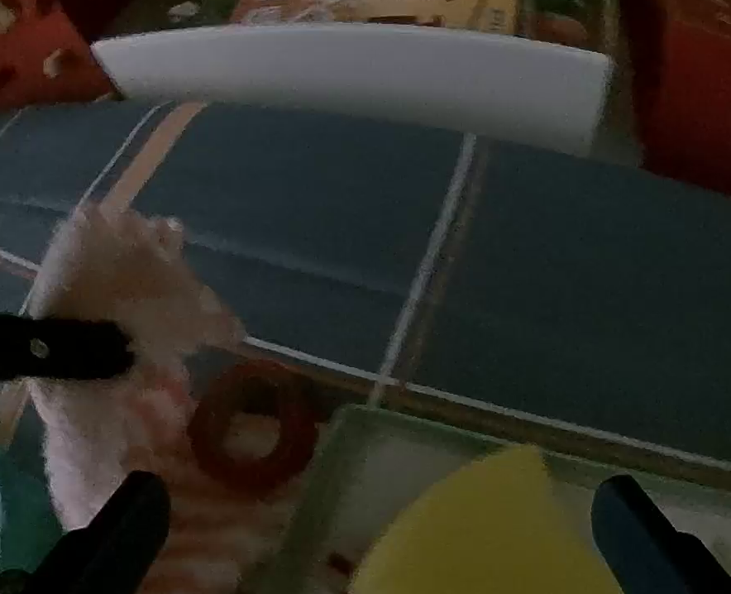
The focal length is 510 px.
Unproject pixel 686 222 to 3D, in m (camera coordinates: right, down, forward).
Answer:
(0.176, -0.043, 0.239)

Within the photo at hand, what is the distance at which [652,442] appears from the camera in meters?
0.191

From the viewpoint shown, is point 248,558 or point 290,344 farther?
point 290,344

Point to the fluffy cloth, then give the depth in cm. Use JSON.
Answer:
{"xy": [118, 273], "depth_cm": 14.6}

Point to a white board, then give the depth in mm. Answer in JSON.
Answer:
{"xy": [350, 74], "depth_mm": 319}

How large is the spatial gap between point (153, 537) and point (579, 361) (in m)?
0.188

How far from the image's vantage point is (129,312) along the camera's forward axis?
5.97 inches

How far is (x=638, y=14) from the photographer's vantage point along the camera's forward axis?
1.118 ft

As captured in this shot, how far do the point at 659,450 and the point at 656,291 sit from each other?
0.260ft

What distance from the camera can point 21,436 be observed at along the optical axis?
24.0 cm

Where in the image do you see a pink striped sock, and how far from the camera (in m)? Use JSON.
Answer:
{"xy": [193, 579], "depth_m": 0.165}

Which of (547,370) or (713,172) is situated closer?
(547,370)

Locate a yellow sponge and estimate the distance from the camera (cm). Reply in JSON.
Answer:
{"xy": [491, 579], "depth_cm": 13.2}

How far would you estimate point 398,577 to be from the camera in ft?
0.426

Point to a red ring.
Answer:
(246, 426)

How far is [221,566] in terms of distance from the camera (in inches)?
6.76

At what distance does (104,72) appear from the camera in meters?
0.397

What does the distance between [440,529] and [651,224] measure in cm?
19.9

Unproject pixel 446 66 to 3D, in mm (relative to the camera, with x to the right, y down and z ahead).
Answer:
(50, -143, 291)

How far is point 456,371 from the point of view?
22.1 cm

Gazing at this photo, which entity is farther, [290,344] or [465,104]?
[465,104]

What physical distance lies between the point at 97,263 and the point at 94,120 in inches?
11.57
